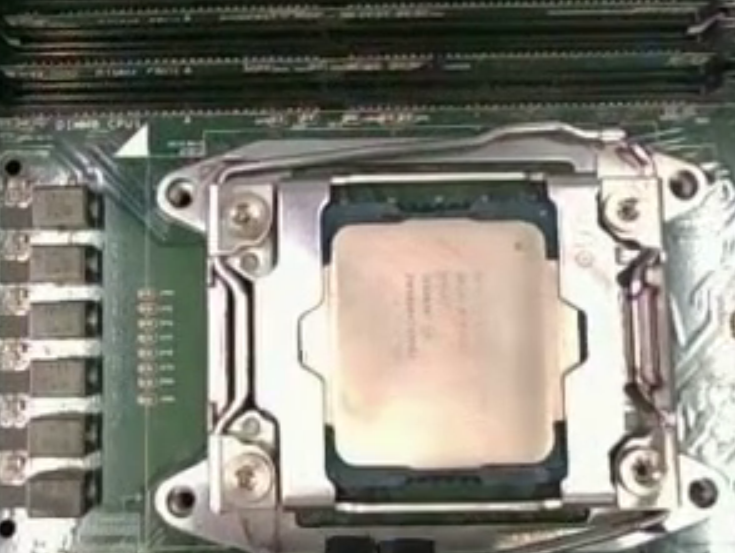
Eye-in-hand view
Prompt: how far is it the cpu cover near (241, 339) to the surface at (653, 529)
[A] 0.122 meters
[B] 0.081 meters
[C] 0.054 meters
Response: B

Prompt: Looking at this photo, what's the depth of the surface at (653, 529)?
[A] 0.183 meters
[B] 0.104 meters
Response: A

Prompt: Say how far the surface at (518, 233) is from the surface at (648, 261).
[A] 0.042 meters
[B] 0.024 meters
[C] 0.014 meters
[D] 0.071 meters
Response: B

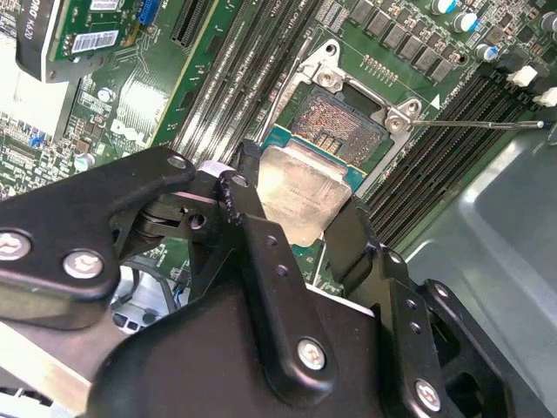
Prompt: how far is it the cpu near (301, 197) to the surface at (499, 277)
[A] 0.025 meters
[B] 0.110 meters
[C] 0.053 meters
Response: B

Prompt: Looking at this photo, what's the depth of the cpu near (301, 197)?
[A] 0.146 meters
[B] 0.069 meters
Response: A

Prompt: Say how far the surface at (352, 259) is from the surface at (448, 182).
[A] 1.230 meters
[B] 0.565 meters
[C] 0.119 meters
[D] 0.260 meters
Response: C

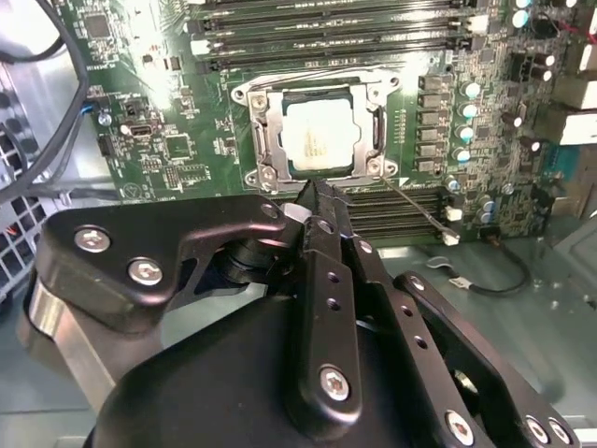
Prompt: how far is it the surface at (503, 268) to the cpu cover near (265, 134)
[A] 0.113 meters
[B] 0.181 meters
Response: B

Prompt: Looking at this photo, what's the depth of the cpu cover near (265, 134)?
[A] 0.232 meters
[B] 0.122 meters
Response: A

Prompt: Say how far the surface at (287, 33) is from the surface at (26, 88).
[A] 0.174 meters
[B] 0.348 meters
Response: A

